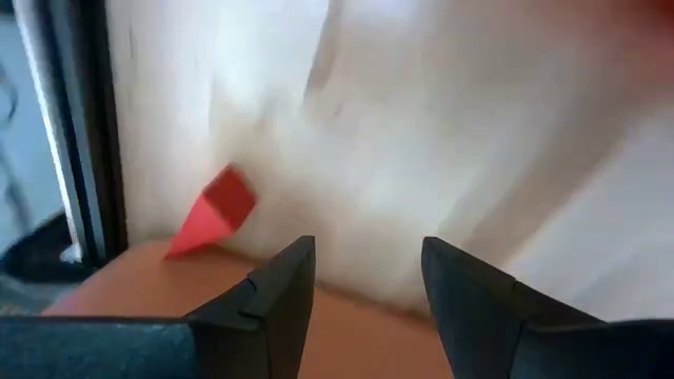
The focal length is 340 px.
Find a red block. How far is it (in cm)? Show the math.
Pixel: (214, 213)
Endpoints: (192, 207), (232, 234)
Span in the image = √((232 - 192)² + (234 - 207)²) = 48 px
True span ≈ 2.4 cm
Depth = focal length · true span / span in the image = 340 · 2.4 / 48 = 17.0 cm
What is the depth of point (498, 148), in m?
0.15
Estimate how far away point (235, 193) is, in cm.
17.6
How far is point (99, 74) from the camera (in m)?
0.16
